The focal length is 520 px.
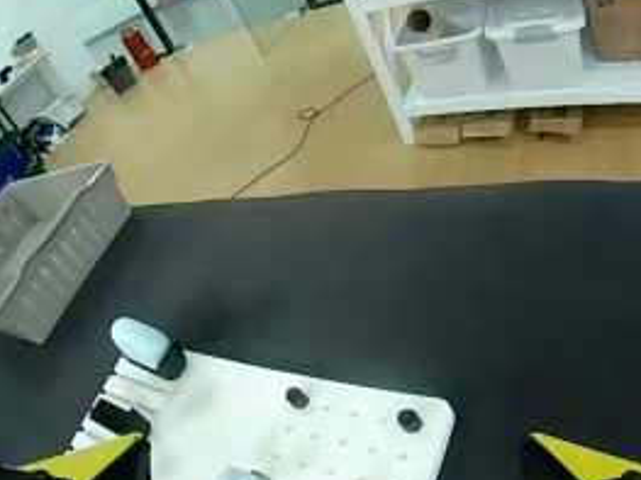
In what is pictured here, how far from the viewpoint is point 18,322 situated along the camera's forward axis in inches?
19.53

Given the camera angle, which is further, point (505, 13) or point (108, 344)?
point (505, 13)

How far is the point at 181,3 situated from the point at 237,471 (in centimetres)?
443.5

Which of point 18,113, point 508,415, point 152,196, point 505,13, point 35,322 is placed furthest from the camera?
point 18,113

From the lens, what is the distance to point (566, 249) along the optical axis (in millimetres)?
324

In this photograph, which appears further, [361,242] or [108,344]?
[108,344]

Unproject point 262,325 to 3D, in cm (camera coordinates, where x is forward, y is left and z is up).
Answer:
(39.9, 4.6, -6.6)

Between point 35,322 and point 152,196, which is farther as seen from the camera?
point 152,196

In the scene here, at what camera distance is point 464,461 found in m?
0.26

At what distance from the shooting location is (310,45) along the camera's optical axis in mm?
2995

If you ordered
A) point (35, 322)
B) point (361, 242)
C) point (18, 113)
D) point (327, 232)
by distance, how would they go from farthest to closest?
point (18, 113)
point (35, 322)
point (327, 232)
point (361, 242)

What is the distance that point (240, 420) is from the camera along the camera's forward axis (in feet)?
1.09

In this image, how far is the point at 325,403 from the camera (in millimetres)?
316

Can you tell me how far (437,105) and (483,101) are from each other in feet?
0.56

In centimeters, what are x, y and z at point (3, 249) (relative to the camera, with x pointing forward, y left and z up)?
(75.4, 53.6, -1.0)

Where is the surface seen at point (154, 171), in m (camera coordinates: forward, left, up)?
(2.636, 0.882, 0.366)

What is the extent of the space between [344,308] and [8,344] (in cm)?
46.4

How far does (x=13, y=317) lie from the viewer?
19.25 inches

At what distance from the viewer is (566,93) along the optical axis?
1.40m

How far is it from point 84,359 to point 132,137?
3.00 metres

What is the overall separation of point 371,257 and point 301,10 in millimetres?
3656

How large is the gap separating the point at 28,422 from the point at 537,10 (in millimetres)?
1596

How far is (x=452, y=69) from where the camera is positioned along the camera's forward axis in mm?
1546
